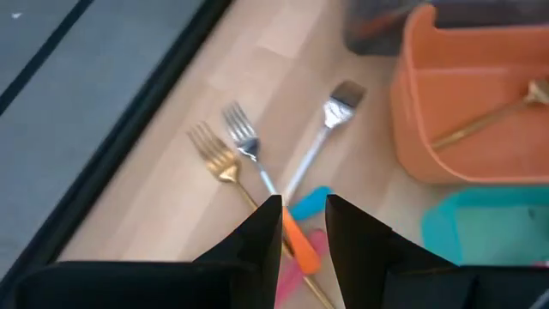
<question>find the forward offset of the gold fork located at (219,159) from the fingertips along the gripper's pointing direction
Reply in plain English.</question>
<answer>The forward offset of the gold fork located at (219,159) from the gripper's fingertips along the gripper's pointing direction is 0.155m.</answer>
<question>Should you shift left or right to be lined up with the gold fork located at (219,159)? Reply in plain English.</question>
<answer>Relative to my fingers, the gold fork located at (219,159) is on my left.</answer>
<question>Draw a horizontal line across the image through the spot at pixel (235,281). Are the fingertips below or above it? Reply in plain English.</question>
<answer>In the image, the fingertips are above the spot at pixel (235,281).</answer>
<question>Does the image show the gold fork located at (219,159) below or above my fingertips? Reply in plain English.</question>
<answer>The gold fork located at (219,159) appears above the fingertips in the image.</answer>
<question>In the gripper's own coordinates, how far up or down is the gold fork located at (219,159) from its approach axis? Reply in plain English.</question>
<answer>For the arm to point straight at the gold fork located at (219,159), its up/down shift in the tool frame is 0.038m down.</answer>
